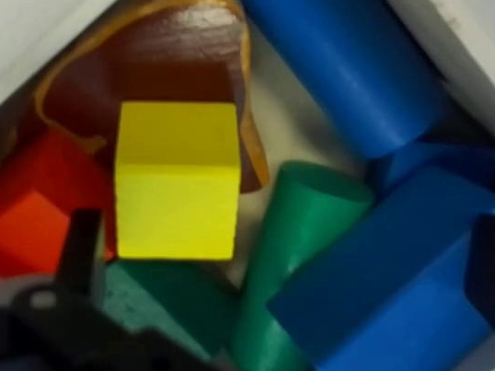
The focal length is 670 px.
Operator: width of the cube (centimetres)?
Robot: About 3.0 cm.
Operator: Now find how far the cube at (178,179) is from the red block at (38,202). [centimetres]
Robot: About 3.7 cm.
